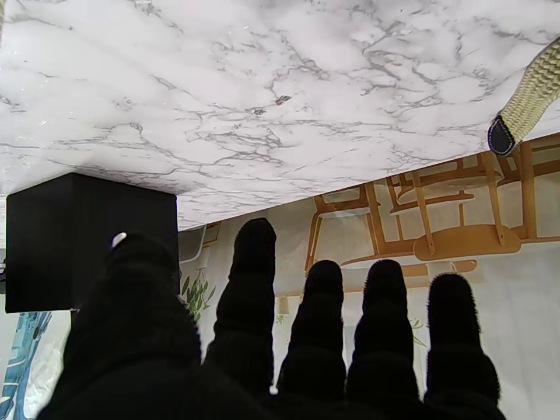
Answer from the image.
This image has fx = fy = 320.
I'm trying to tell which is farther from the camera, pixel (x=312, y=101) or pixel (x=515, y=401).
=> pixel (x=515, y=401)
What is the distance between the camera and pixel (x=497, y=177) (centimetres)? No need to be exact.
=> 55 cm
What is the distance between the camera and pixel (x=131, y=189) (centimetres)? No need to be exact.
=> 42 cm
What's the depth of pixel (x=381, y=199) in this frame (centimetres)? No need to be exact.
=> 66 cm
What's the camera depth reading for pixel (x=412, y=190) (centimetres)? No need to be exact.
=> 63 cm
